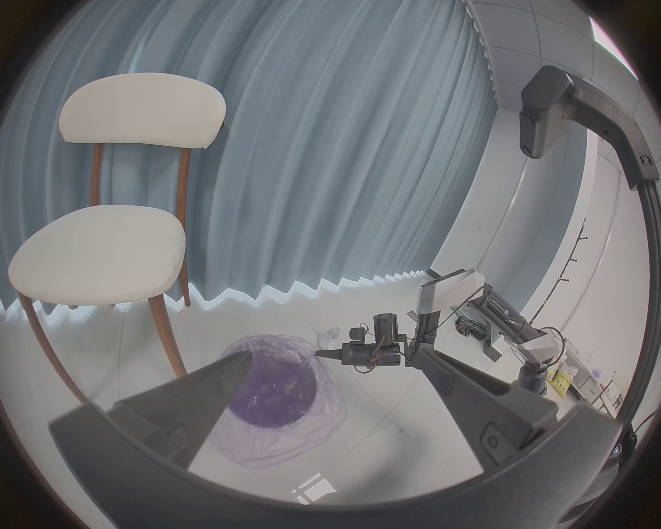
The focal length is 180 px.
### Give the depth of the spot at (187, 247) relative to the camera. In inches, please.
~22.0 inches

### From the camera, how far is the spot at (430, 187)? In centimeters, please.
~125.9 centimeters

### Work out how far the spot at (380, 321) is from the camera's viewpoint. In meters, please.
~0.378 meters

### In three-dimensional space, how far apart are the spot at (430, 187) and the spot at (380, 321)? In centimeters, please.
~135.6 centimeters

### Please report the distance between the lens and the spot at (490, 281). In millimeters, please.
~1844 millimeters

